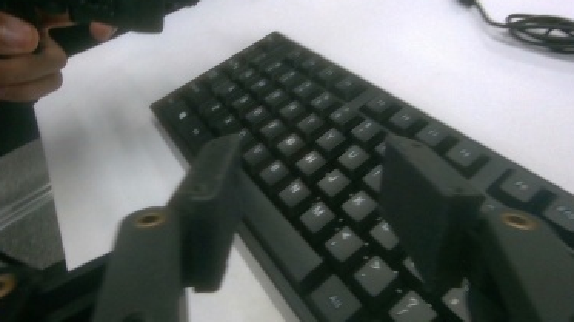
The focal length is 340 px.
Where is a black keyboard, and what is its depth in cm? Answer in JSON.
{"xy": [311, 117], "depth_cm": 21.0}
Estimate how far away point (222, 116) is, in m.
0.231
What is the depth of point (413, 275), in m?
0.138
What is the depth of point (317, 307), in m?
0.138
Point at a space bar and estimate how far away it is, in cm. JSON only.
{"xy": [296, 258], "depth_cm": 15.4}
